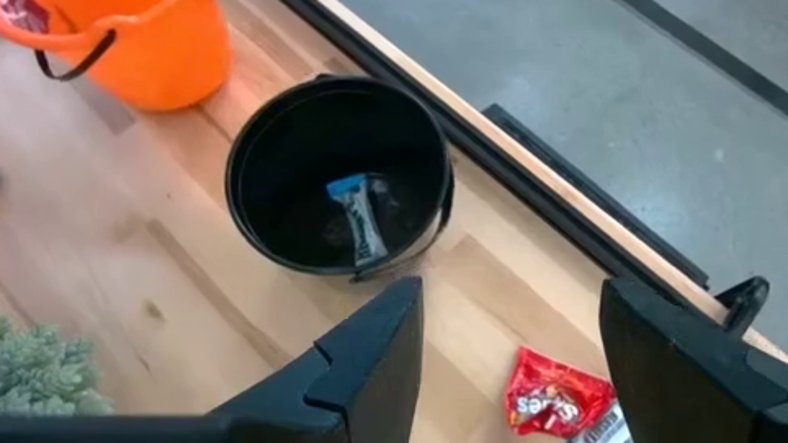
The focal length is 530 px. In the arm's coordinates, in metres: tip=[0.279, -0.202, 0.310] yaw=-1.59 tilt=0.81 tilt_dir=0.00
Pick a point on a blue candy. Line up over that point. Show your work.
Blue candy: at (357, 214)
Going straight down, the gripper lands at: (497, 428)
Offset right in the picture ≈ -0.112 m
Offset up in the picture ≈ 0.160 m
Picture right, in the arm's axes = (cos(yaw), sin(yaw)) = (cos(-1.59), sin(-1.59)) = (-0.019, -1.000)
Picture up, in the arm's axes = (-sin(yaw), cos(yaw)) = (1.000, -0.019)
Move = offset right · picture right + offset up · picture up = -0.112 · (-0.019, -1.000) + 0.160 · (1.000, -0.019) = (0.162, 0.109) m
Target = tip + move = (0.279, -0.202) + (0.162, 0.109) = (0.441, -0.093) m
Length of the move = √(0.162² + 0.109²) = 0.195 m
Lined up already (within 0.02 m)? 0.195 ≥ 0.02, so no
